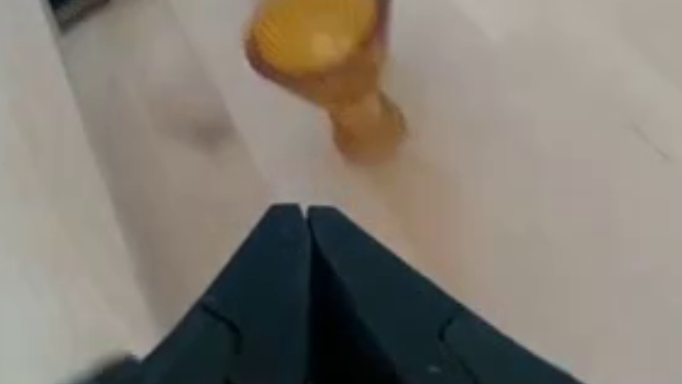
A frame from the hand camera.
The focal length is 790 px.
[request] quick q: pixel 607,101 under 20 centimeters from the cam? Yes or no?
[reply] no
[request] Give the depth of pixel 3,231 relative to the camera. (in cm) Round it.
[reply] 27 centimeters
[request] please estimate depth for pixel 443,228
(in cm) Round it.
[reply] 39 centimeters
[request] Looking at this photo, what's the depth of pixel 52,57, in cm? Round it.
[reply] 31 centimeters
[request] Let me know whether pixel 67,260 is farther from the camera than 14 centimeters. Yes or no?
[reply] yes
